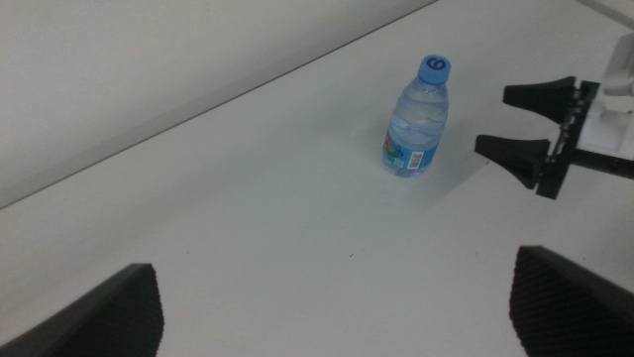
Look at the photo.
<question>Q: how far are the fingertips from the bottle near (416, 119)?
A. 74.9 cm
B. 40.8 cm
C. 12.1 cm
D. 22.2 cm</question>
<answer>B.</answer>
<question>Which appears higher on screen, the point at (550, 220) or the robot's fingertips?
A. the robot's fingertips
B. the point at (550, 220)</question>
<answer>B.</answer>
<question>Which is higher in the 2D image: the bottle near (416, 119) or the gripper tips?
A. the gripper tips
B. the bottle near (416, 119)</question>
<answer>B.</answer>
